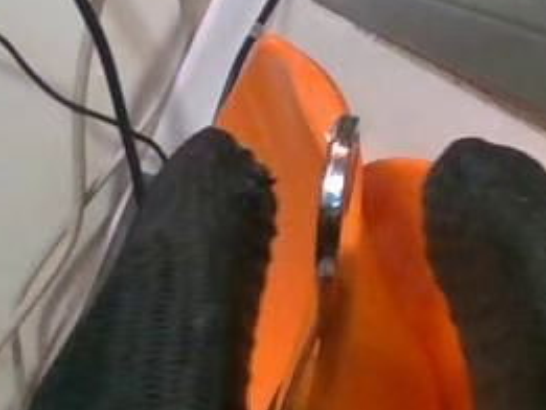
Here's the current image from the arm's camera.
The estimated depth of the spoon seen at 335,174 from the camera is 0.11m.
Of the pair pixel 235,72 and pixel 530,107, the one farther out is pixel 235,72.
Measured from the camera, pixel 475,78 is 0.25m away.
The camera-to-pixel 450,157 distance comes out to 0.10m.
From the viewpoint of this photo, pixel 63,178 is 0.54m away.
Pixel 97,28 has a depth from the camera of 0.45m.
